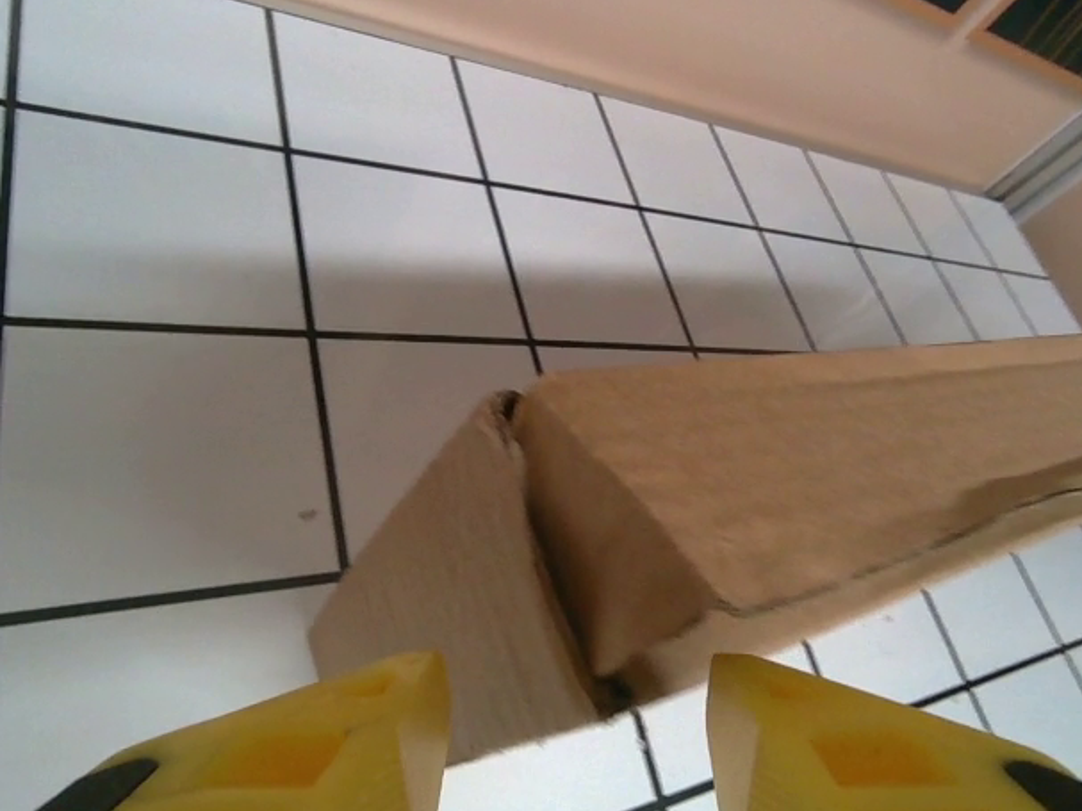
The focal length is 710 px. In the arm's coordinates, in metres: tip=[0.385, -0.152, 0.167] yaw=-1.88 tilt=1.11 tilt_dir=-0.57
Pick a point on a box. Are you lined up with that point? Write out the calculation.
Box: at (631, 523)
Spot straight below the gripper: (334, 799)
Error right in the picture ≈ 0.003 m
Error up in the picture ≈ 0.021 m
Picture right, in the arm's axes = (cos(yaw), sin(yaw)) = (cos(-1.88), sin(-1.88)) = (-0.304, -0.953)
Picture up, in the arm's axes = (-sin(yaw), cos(yaw)) = (0.953, -0.304)
Move = error right · picture right + error up · picture up = 0.003 · (-0.304, -0.953) + 0.021 · (0.953, -0.304) = (0.019, -0.009) m
Goal = tip + move = (0.385, -0.152) + (0.019, -0.009) = (0.404, -0.161) m
Length of the move = √(0.019² + (-0.009)²) = 0.021 m
Lined up (within 0.02 m)? 0.021 ≥ 0.02, so no
